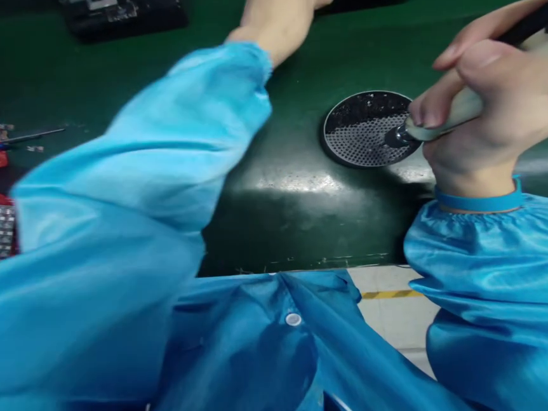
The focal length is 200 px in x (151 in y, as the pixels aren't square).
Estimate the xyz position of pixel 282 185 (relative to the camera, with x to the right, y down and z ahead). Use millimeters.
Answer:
(11, -35, 260)

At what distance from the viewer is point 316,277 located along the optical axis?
39.9cm

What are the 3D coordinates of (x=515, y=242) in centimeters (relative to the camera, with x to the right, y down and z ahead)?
(19.6, 4.0, 18.1)

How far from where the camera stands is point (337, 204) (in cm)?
26.2

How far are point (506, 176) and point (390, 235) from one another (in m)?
0.13

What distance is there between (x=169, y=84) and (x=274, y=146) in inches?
6.40

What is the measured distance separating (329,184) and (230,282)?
27.0 cm

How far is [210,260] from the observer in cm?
26.5

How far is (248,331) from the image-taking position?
0.23 m

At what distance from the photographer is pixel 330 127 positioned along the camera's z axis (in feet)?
0.80

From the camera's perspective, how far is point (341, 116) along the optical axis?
24.2 cm

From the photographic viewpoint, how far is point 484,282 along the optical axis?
0.674 ft

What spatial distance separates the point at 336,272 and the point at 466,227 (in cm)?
29.9

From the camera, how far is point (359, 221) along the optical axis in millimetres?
264

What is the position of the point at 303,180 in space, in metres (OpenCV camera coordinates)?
(0.038, -0.043, 0.260)

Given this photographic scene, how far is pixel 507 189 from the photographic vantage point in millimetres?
172
